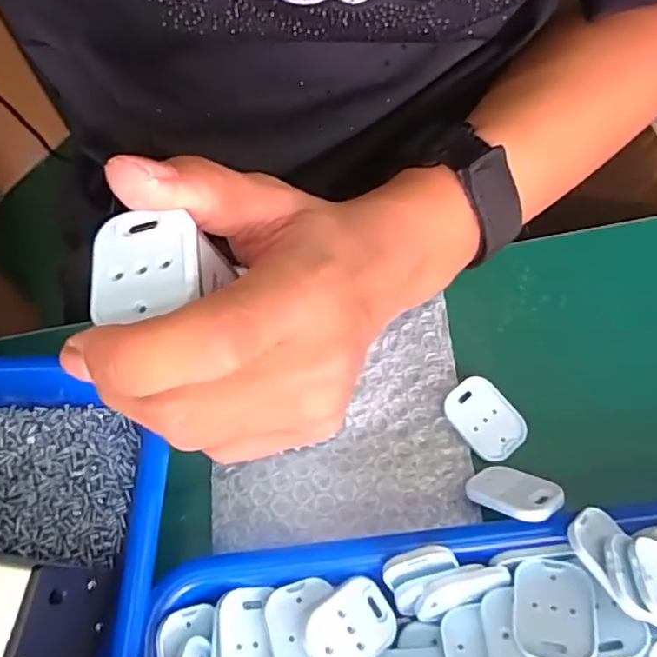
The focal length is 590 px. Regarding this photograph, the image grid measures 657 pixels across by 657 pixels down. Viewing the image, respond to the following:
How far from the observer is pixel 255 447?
212mm

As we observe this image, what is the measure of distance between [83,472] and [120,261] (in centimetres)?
15.8

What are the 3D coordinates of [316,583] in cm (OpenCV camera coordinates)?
(-0.5, 10.6, 25.0)

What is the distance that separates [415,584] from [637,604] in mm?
80

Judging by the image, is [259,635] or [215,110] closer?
[259,635]

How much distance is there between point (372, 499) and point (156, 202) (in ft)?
0.581

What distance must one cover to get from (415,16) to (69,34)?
17.0cm

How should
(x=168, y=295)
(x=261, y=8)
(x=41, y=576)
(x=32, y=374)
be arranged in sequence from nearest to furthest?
(x=168, y=295) → (x=41, y=576) → (x=261, y=8) → (x=32, y=374)

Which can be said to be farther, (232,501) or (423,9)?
(232,501)

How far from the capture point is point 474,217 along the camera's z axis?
25.6 centimetres

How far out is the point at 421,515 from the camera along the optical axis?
277 millimetres

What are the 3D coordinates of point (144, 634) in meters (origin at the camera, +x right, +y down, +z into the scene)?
(-0.073, 0.122, 0.239)

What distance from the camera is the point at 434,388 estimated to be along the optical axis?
0.302 meters

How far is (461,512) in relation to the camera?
0.912 ft

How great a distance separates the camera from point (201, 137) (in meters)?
0.313

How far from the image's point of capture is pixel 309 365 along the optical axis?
18.1 cm

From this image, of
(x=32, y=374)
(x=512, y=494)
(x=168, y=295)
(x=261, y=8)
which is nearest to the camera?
(x=168, y=295)

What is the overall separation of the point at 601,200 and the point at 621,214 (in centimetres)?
2.2

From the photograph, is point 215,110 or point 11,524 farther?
point 215,110

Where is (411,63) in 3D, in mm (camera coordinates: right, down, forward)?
(41, -130, 288)

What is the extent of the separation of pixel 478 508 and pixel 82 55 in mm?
294

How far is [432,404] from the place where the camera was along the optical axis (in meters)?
0.299

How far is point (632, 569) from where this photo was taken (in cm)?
22.0
